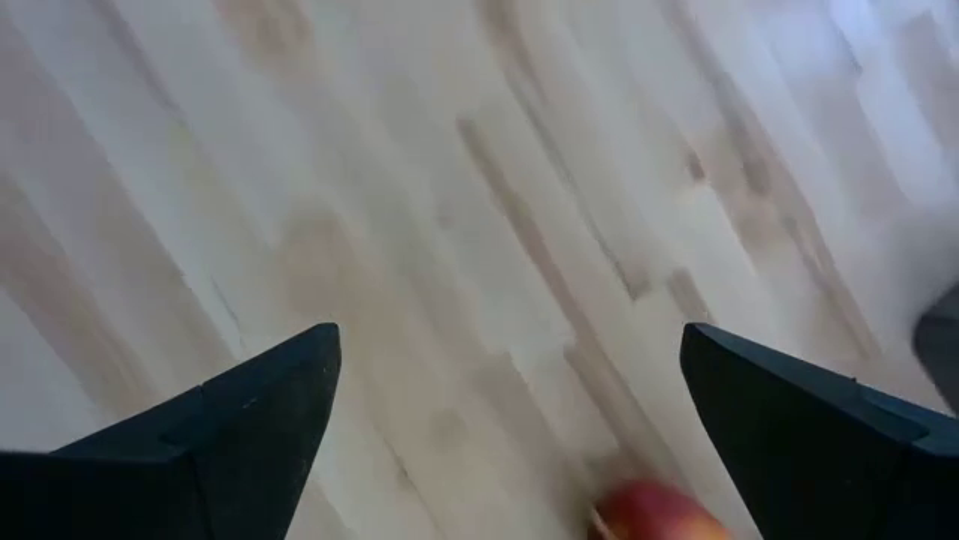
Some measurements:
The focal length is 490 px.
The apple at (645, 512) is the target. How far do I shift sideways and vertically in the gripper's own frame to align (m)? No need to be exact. 0.08 to the right, 0.16 down
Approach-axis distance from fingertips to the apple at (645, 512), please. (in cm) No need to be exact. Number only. 11
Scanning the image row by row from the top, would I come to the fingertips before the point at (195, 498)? yes
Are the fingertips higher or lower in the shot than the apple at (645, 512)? higher
